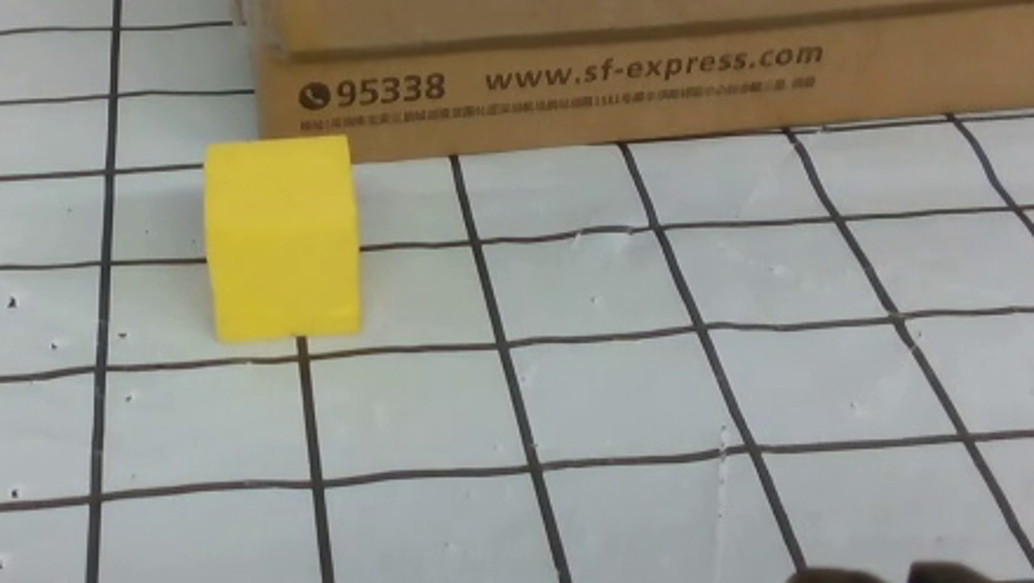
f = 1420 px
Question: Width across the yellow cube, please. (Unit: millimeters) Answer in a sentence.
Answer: My estimate is 35 mm.

